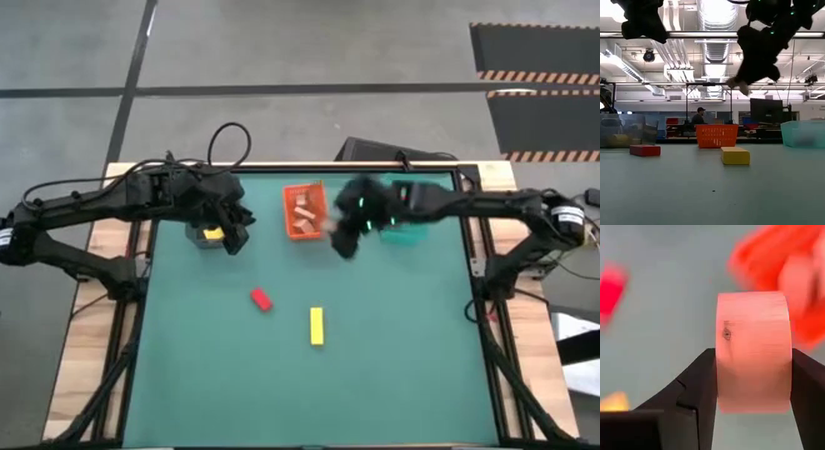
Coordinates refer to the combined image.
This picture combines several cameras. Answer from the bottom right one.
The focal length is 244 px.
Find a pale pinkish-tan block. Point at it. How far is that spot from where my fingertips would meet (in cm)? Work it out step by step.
Where the fingertips would meet: at (757, 362), depth ≈ 10.9 cm
Pale pinkish-tan block: at (753, 361), depth ≈ 9.5 cm
Forward = object depth - fingertip depth = 9.5 - 10.9 = -1.4 cm
Right of the fingertips ≈ -0.3 cm
Down from the fingertips ≈ -0.3 cm
Distance = sqrt(forward^2 + right^2 + down^2) = sqrt((-1.4)^2 + (-0.3)^2 + (-0.3)^2) = 1.5 cm
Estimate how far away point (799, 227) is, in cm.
25.1
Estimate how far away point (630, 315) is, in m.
0.29
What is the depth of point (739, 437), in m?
0.23
